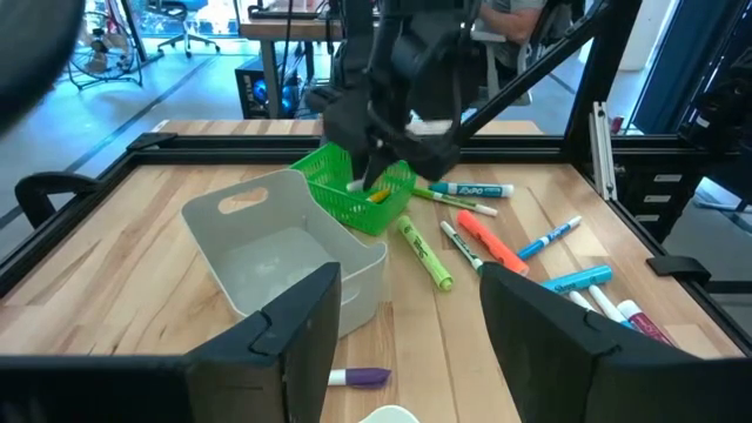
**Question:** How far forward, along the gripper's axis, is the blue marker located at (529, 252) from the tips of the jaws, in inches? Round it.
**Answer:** Along where the gripper points, the separation between its tips and the blue marker located at (529, 252) is 12 inches.

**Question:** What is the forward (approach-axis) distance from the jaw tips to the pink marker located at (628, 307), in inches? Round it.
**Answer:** The gripper's remaining advance to be level with the pink marker located at (628, 307) is 9 inches.

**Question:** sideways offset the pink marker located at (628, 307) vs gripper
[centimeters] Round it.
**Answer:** I need to move sideways to line up with the pink marker located at (628, 307), and the move is 23 centimeters to the right.

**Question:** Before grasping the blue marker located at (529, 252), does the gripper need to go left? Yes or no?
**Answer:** no

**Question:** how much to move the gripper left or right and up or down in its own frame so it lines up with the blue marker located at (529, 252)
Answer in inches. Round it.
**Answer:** To line the gripper up with the blue marker located at (529, 252) in its own frame, it should move 6 inches to the right and 5 inches down.

